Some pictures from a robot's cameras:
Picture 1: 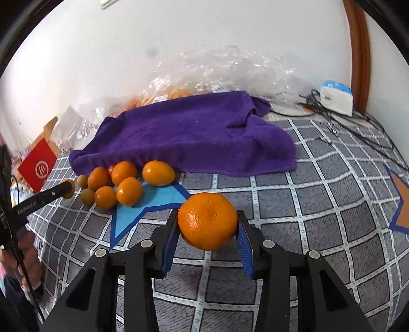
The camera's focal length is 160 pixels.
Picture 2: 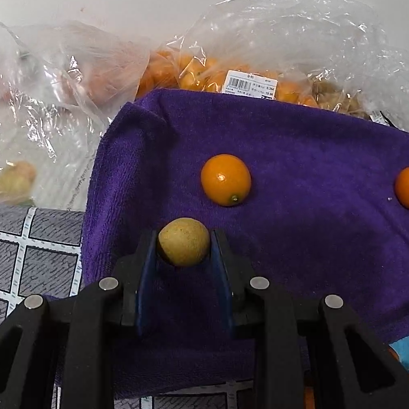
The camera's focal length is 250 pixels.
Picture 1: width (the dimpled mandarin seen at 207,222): 40 mm.
